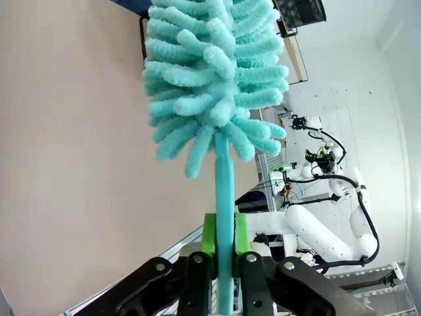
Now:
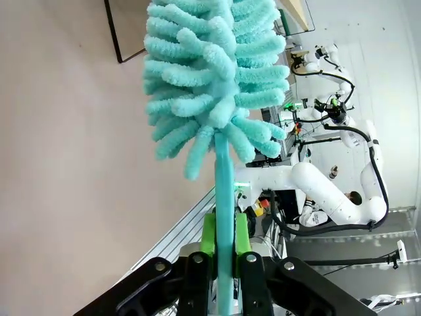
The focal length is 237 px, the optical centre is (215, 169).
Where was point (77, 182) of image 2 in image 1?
[99, 169]
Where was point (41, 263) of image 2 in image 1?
[50, 231]
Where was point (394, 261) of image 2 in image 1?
[391, 281]
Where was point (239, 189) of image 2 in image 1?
hidden
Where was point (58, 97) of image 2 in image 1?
[97, 94]
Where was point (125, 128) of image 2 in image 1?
[145, 139]
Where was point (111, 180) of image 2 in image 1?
[128, 179]
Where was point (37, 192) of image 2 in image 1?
[63, 163]
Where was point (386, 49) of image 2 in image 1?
[372, 111]
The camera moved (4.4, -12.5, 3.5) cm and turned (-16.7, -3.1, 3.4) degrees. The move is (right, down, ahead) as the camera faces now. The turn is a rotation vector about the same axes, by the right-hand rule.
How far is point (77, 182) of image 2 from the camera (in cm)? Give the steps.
In image 1: (99, 169)
Lens distortion: too large to triangulate
Depth by eye: about 35.5 cm
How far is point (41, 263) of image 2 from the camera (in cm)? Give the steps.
In image 1: (50, 231)
Lens distortion: too large to triangulate
Depth by eye: about 27.6 cm
